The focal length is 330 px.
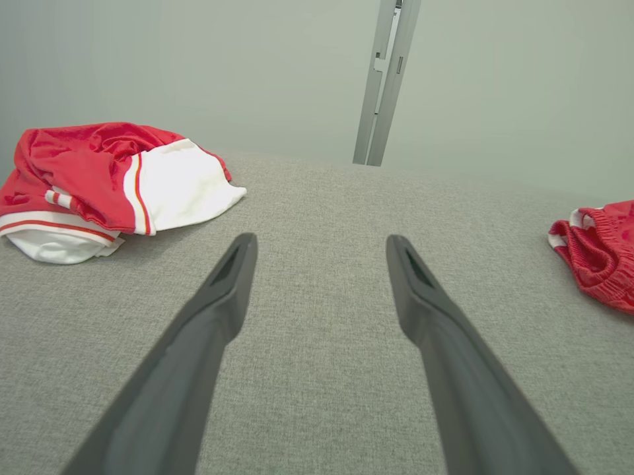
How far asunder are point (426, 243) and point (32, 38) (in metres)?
0.931

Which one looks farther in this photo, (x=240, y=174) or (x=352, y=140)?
(x=352, y=140)

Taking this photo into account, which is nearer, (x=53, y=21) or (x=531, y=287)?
(x=531, y=287)

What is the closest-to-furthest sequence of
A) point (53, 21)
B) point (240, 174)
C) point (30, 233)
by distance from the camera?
point (30, 233)
point (240, 174)
point (53, 21)

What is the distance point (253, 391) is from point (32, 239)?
0.717 ft

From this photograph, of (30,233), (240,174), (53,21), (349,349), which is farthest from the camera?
(53,21)

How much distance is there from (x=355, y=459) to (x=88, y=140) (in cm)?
40.3

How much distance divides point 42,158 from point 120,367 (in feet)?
0.687

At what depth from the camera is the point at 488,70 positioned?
2.335 ft

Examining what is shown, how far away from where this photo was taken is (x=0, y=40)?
0.658 m

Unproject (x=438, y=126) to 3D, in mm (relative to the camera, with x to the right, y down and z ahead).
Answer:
(297, -274, 786)

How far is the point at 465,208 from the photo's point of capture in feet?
1.303

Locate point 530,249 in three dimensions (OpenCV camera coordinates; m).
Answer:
(0.221, 0.013, 0.334)

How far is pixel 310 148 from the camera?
817 mm

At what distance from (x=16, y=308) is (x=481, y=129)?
0.898 meters

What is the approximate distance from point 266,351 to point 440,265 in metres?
0.175

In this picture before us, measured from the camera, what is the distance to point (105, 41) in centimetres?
67.3

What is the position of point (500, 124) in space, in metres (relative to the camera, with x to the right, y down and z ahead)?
(0.450, -0.278, 0.781)

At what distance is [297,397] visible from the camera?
196 millimetres

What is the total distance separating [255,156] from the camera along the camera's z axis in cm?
47.3

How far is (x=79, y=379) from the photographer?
18.8 cm

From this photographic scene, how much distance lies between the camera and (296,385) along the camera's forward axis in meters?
0.201

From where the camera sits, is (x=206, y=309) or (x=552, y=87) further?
(x=552, y=87)
